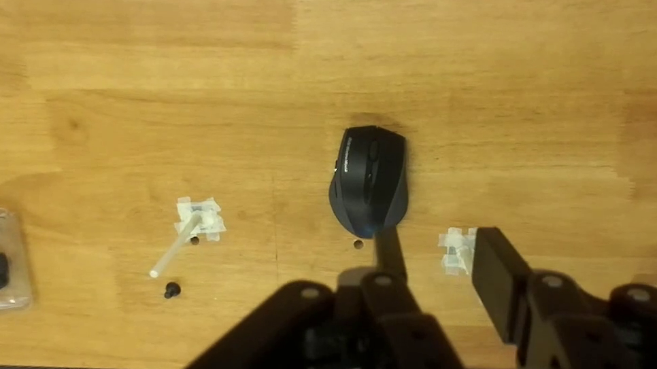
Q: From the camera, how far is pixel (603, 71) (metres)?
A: 0.416 metres
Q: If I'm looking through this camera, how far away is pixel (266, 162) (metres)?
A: 0.466 metres
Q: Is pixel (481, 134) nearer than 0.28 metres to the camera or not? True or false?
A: False
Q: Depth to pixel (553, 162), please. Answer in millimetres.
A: 439 millimetres
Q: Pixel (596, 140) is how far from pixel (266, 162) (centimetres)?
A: 29.4 centimetres
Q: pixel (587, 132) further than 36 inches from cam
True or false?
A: False
